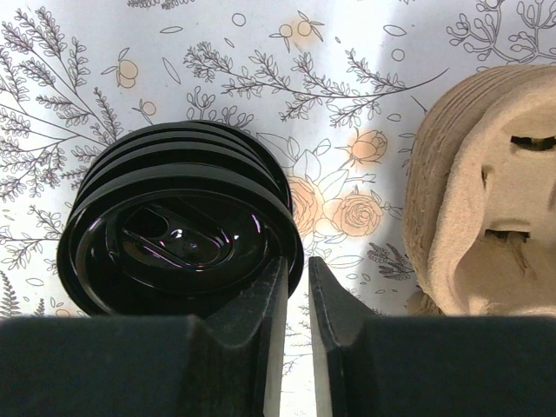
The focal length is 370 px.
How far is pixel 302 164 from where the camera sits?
203 millimetres

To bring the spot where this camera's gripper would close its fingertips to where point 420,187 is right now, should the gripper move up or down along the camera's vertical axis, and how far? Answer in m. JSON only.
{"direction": "up", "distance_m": 0.029}

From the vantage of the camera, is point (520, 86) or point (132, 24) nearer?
point (520, 86)

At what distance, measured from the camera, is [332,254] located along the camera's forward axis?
22.2cm

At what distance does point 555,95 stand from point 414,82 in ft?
0.274

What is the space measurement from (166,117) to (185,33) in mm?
42

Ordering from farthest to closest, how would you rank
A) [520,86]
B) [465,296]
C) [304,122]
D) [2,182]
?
1. [2,182]
2. [304,122]
3. [465,296]
4. [520,86]

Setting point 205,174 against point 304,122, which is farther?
point 304,122

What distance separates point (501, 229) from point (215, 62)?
0.161m

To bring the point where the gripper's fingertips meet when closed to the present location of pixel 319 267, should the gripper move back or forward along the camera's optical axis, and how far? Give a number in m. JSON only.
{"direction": "back", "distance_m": 0.020}

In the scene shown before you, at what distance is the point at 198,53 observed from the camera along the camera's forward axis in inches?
7.35

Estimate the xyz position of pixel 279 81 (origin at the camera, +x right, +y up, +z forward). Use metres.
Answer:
(0.001, 0.064, 0.189)

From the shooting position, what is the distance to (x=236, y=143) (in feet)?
0.542

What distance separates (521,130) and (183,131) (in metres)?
0.139

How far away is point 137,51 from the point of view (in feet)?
0.617

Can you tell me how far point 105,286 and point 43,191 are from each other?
0.101 m

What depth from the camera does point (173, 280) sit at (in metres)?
0.164

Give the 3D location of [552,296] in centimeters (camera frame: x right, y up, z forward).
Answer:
(11.4, -3.7, 14.5)

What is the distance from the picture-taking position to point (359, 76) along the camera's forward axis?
0.185 meters

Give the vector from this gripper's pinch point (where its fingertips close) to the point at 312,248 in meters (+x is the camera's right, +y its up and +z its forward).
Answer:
(0.012, -0.004, 0.073)

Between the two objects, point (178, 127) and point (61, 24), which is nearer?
point (178, 127)

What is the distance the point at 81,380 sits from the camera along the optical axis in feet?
0.104

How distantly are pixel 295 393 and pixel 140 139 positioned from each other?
8.05 inches

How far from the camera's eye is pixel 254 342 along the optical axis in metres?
0.063

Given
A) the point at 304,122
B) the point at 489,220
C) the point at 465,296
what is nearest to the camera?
the point at 465,296

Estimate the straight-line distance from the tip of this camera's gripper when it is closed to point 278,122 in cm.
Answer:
8.1

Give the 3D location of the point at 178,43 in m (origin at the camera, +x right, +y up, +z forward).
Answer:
(-0.048, 0.080, 0.185)
